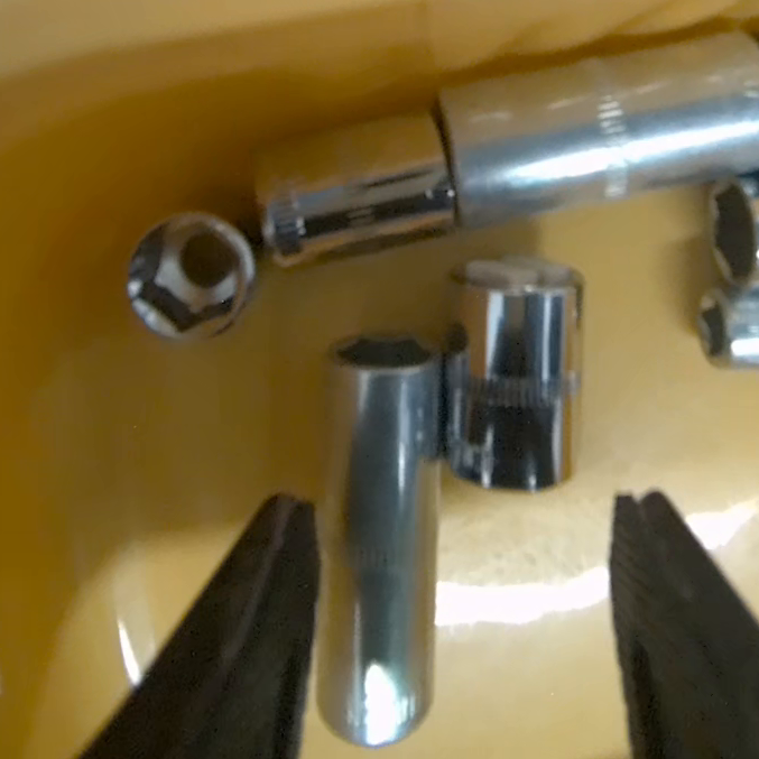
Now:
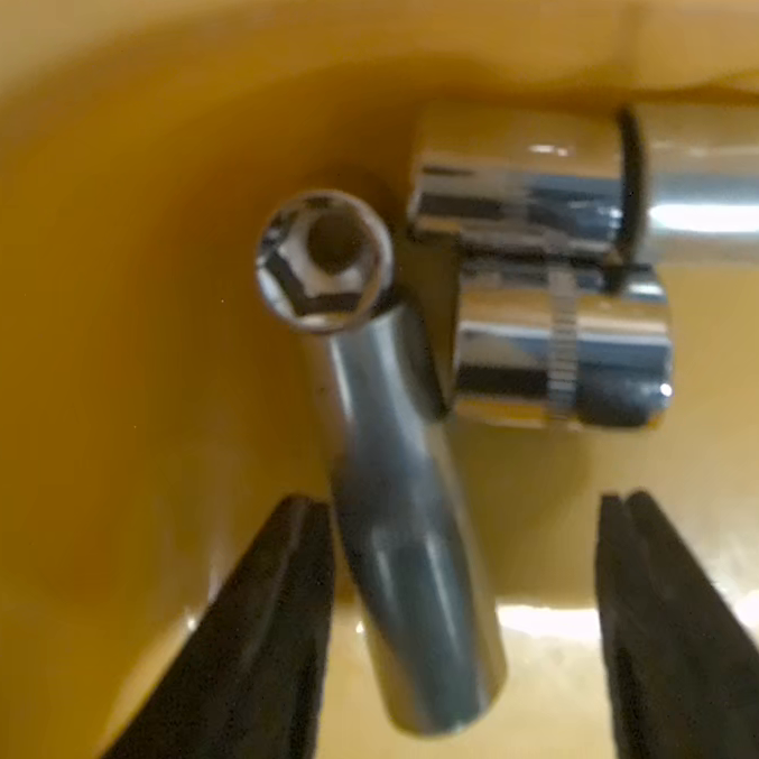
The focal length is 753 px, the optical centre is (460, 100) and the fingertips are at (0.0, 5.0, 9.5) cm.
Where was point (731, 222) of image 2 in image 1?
[536, 177]
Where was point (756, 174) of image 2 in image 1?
[547, 132]
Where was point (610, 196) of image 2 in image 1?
[435, 181]
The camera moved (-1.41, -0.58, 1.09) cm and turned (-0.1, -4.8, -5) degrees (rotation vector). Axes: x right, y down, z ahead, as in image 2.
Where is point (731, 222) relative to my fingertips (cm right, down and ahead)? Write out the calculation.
Same point in image 1: (536, 177)
Lens distortion: small
With the camera's turn undone = (536, 177) rotated by (0.1, 4.8, 5) degrees = (593, 186)
Disparity in x = 593 − 731 = -138 px
Pixels from centre = 593 − 460 = 133 px
Depth = (focal length × move right − pixels from centre × move ahead) ÷ disparity = (753 × (-1.41) − 133 × 1.09) ÷ (-138) = (-1061.73 − 144.97) ÷ (-138) = -1206.7 ÷ (-138) = 8.7 cm
Right of the camera = (x − centre x) × depth ÷ focal length = (731 − 460) × 8.7 ÷ 753 = 3.1 cm
Down from the camera = (y − centre y) × depth ÷ focal length = (222 − 100) × 8.7 ÷ 753 = 1.4 cm
From the fingertips = (right, down, depth) − fingertips = (3.1, 1.4, 8.7) − (0.0, 5.0, 9.5) = (3.1, -3.6, -0.8) cm
Between the fingers? no
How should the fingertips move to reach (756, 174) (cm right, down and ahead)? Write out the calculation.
Same point in image 1: (547, 132)
Lens distortion: small
With the camera's turn undone = (547, 132) rotated by (0.1, 4.8, 5) degrees = (608, 141)
Disparity in x = 608 − 756 = -148 px
Pixels from centre = 608 − 460 = 148 px
Depth = (focal length × move right − pixels from centre × move ahead) ÷ disparity = (753 × (-1.41) − 148 × 1.09) ÷ (-148) = (-1061.73 − 161.32) ÷ (-148) = -1223.05 ÷ (-148) = 8.3 cm
Right of the camera = (x − centre x) × depth ÷ focal length = (756 − 460) × 8.3 ÷ 753 = 3.3 cm
Down from the camera = (y − centre y) × depth ÷ focal length = (174 − 100) × 8.3 ÷ 753 = 0.8 cm
From the fingertips = (right, down, depth) − fingertips = (3.3, 0.8, 8.3) − (0.0, 5.0, 9.5) = (3.3, -4.2, -1.2) cm
Between the fingers? no
